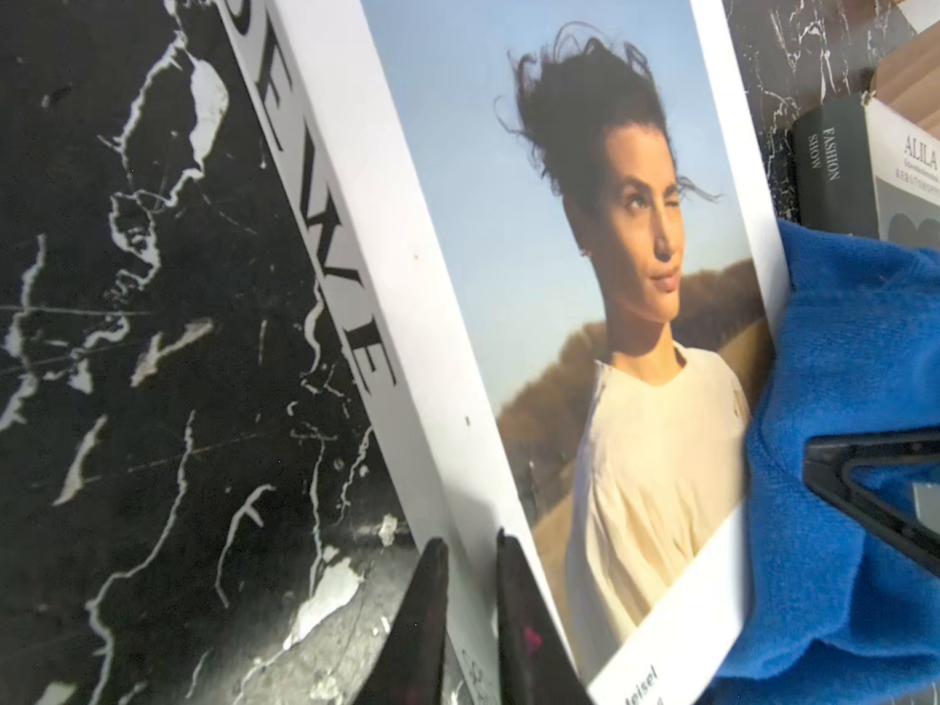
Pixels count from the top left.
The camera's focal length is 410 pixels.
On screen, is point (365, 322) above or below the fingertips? Point (365, 322) appears above the fingertips in the picture.
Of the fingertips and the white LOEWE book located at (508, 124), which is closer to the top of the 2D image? The white LOEWE book located at (508, 124) is nearer the top of the 2D image than the fingertips.
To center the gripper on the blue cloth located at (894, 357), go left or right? Hmm, right.
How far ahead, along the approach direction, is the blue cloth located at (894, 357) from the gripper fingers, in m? Estimated 0.065 metres.
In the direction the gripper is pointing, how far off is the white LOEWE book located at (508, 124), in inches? Still 2.7 inches.
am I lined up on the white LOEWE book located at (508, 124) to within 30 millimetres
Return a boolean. false
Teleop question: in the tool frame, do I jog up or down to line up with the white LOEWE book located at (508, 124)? It's up in the gripper's frame.
